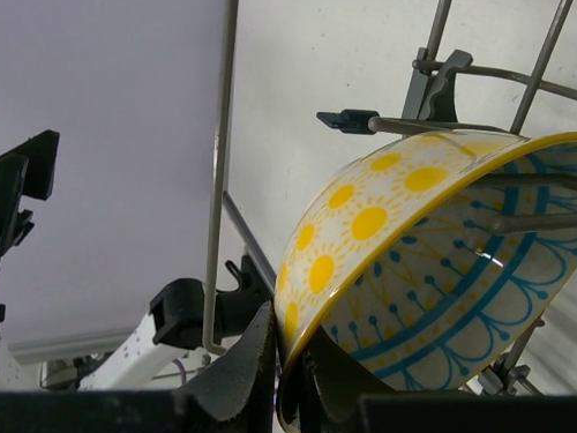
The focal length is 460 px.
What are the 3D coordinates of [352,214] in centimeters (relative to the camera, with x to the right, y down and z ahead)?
(1.5, 0.0, 10.7)

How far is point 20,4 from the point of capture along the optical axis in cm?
62.5

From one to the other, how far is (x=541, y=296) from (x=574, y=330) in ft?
0.221

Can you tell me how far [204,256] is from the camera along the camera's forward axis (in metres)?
0.906

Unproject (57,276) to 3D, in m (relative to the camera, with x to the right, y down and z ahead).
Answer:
(-0.418, 0.108, 0.812)

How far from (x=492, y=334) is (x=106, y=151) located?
0.708 meters

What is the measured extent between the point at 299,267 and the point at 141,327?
1.737 ft

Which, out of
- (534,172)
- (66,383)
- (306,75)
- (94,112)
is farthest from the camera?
(66,383)

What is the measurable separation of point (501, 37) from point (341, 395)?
23.2 cm

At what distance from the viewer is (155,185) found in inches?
31.67

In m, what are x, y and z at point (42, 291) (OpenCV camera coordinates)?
(-0.447, 0.136, 0.814)

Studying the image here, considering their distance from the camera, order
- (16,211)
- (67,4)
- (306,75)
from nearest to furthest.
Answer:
(16,211) < (306,75) < (67,4)

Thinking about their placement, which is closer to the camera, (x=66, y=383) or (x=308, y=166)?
(x=308, y=166)

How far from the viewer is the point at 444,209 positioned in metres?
0.167

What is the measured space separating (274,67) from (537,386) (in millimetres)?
449

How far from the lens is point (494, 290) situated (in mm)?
172

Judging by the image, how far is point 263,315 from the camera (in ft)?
0.409

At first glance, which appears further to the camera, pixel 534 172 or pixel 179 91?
pixel 179 91

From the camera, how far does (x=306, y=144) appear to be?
48.5 centimetres

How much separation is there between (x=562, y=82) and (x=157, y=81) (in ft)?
2.082

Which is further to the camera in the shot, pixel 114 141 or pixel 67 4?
pixel 114 141

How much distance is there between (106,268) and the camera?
841mm

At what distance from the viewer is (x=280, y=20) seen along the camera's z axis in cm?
52.7
